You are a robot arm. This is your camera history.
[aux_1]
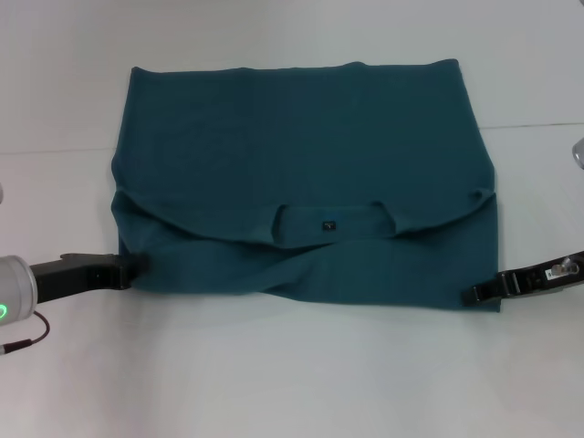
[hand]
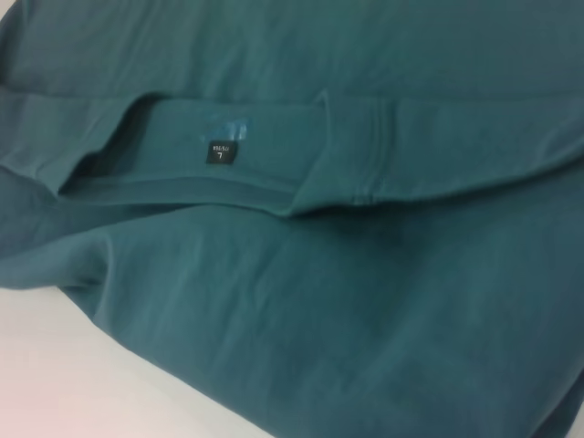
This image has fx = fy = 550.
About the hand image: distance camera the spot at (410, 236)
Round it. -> About 23 cm
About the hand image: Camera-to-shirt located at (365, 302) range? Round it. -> About 22 cm
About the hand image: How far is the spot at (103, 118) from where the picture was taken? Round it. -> About 37 cm
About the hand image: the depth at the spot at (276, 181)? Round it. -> About 28 cm
